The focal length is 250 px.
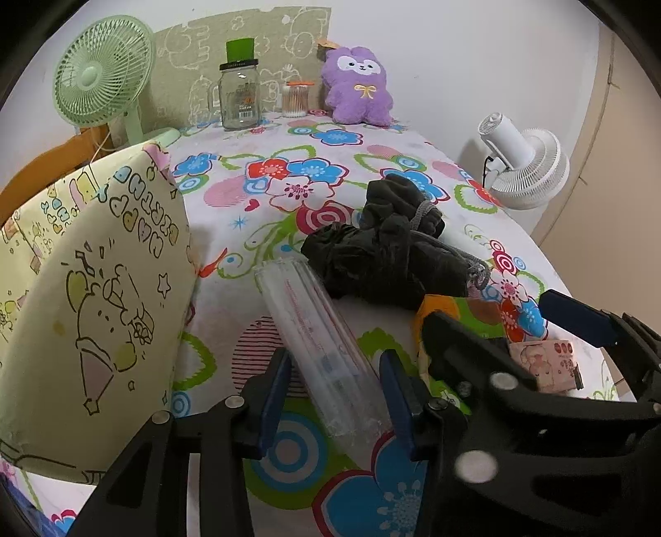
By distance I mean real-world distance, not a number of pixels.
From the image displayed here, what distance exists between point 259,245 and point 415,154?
0.944 feet

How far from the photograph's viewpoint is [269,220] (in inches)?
7.92

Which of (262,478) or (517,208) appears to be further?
(517,208)

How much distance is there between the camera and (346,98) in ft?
1.231

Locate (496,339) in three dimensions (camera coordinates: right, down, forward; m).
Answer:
(0.088, 0.027, 0.114)

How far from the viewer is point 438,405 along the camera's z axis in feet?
0.225

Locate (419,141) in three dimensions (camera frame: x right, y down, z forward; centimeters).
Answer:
(15.2, -25.9, 37.5)

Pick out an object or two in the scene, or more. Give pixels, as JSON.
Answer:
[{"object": "long clear plastic packet", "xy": [326, 364]}]

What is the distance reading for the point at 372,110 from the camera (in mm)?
393

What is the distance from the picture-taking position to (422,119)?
1.796 feet

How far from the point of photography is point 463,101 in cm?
50.2

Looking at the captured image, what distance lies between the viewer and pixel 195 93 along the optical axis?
38.4cm

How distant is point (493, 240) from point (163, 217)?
0.869ft

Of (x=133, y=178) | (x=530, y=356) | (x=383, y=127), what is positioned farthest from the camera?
(x=383, y=127)

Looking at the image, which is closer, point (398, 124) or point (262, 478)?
point (262, 478)

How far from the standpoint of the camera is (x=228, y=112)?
0.347 meters

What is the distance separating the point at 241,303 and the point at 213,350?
0.113 ft

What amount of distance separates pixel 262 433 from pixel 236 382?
6.2cm
